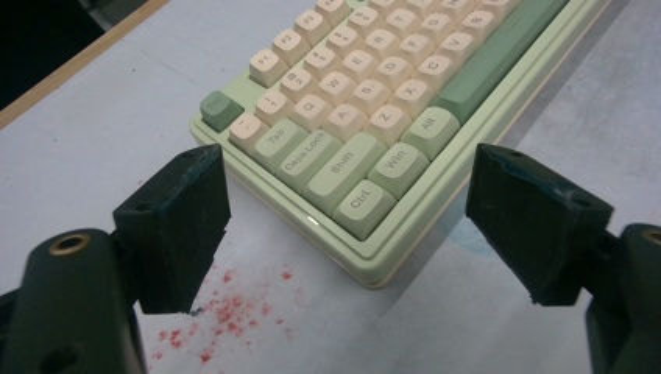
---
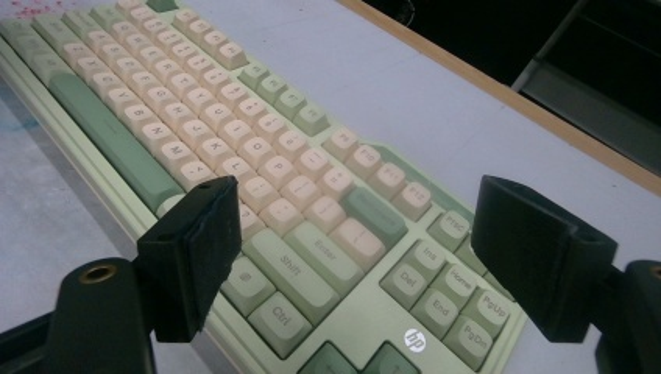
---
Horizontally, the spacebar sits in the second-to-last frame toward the right.
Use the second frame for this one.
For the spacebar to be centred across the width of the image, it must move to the right.
